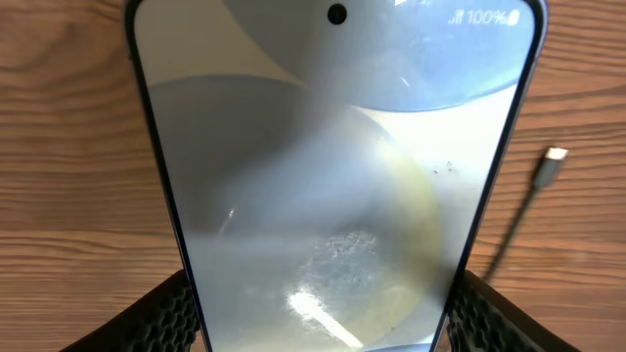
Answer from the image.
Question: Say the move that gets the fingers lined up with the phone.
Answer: 0.2 inches right and 2.2 inches up

